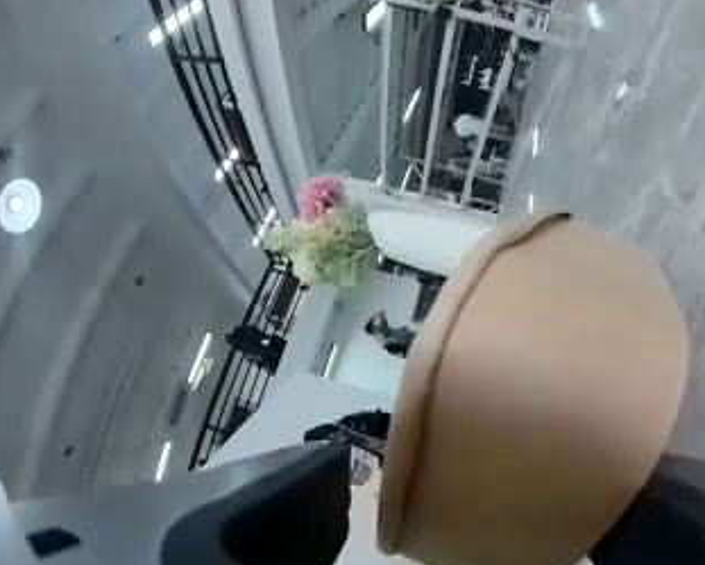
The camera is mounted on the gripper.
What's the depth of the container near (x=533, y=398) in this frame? 11 centimetres from the camera.
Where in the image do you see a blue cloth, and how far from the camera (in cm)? I can't see the blue cloth here.
